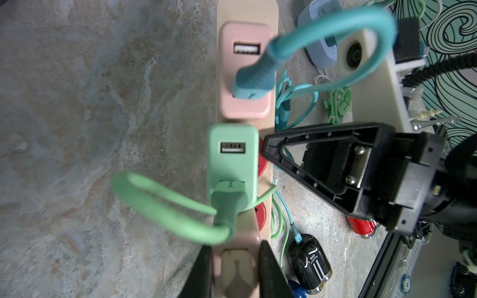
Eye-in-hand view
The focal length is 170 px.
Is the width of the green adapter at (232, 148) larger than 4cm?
No.

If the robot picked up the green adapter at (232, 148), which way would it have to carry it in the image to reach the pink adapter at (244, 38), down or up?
Up.

